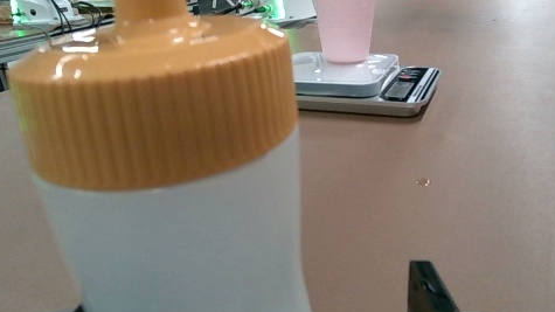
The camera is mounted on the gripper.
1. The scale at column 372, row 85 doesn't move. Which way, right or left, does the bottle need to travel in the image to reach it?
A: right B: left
A
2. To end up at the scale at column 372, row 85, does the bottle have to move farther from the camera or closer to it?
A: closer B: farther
B
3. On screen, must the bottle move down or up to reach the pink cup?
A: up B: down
A
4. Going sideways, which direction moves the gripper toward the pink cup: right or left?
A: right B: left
A
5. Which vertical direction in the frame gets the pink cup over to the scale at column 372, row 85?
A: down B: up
A
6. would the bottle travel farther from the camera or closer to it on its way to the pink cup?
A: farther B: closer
A
